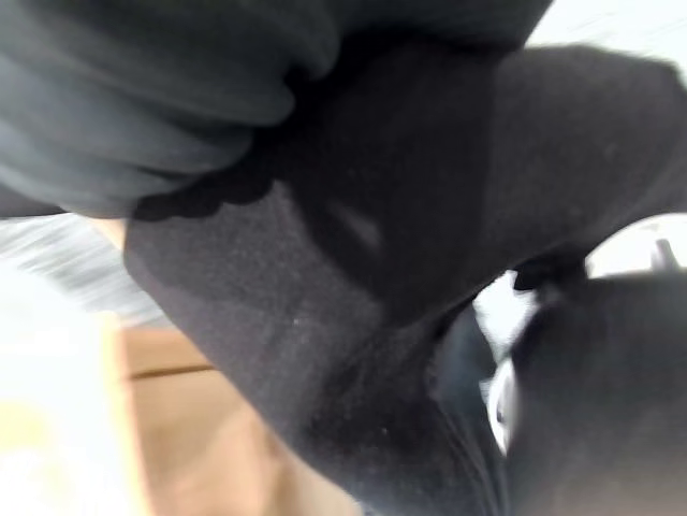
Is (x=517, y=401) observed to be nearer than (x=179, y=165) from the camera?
No

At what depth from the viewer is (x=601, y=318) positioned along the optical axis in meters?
0.10

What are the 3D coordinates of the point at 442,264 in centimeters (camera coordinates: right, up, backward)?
(2.4, 0.1, -7.3)

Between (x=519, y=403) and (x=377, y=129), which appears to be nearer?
(x=377, y=129)

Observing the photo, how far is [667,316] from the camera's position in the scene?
0.302 feet

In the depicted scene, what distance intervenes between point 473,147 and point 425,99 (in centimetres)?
1.5

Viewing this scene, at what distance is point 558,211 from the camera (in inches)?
3.05

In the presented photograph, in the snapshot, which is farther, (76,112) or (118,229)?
(118,229)

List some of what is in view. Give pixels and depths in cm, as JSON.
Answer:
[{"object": "black cloth", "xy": [376, 269], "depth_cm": 7.0}]

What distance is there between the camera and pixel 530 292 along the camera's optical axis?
0.405 feet

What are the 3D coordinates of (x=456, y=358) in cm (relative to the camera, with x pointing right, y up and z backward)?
(3.4, -2.5, -9.2)

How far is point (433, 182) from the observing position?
0.07m

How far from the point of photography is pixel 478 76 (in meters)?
0.07

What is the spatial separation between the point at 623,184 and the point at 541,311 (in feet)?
0.16

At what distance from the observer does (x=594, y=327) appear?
0.10 m

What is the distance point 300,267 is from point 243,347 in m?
0.02

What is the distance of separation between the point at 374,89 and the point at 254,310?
0.171ft

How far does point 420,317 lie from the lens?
0.249 ft
